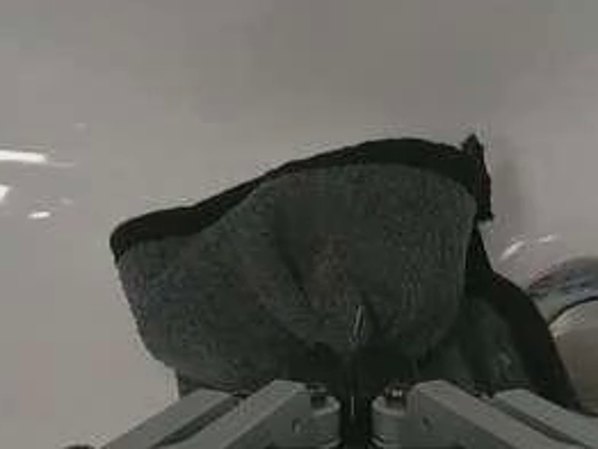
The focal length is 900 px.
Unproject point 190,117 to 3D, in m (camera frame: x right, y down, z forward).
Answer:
(-0.033, -0.033, 0.274)

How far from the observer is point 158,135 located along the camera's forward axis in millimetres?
279

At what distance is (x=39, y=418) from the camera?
284 millimetres

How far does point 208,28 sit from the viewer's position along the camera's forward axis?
26.0 cm

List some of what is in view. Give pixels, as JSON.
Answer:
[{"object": "towel", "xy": [322, 272]}]

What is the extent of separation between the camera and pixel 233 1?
0.254m

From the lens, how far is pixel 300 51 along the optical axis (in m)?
0.255

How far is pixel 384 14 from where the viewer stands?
0.244m

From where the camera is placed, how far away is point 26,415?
0.937ft

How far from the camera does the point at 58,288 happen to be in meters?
0.291
